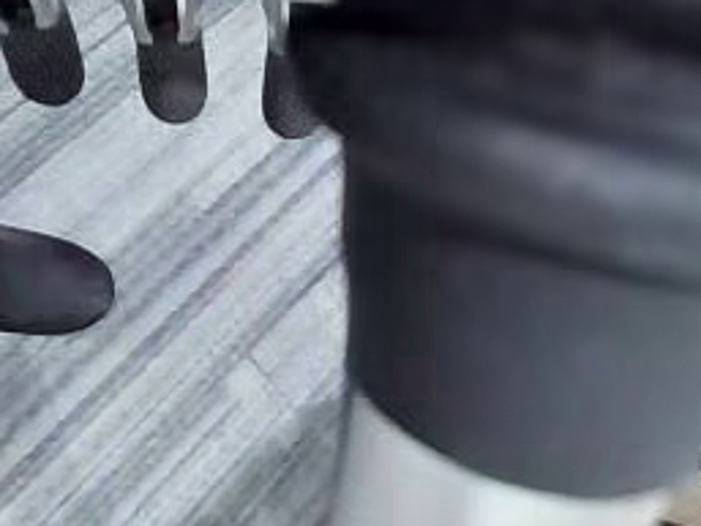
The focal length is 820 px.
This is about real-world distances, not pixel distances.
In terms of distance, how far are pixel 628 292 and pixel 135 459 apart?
0.561 metres

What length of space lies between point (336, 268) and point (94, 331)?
197 mm

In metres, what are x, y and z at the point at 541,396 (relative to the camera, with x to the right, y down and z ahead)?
(0.012, 0.008, 0.053)

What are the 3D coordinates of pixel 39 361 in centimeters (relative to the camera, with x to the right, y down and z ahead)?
(-21.2, 6.6, 54.5)

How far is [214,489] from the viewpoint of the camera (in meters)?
0.592

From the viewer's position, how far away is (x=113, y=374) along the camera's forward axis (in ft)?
1.860

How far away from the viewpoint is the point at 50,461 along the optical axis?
54.2 centimetres

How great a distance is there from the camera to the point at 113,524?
0.556 metres

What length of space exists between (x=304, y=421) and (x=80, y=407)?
16.9 cm

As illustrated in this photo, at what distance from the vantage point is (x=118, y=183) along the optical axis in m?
0.584

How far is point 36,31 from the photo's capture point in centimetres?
14.1

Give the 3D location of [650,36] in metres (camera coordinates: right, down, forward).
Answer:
(0.015, -0.012, 0.044)

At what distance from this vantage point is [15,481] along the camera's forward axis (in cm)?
53.0

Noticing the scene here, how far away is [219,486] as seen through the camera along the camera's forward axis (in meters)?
0.593

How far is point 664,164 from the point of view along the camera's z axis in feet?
0.154
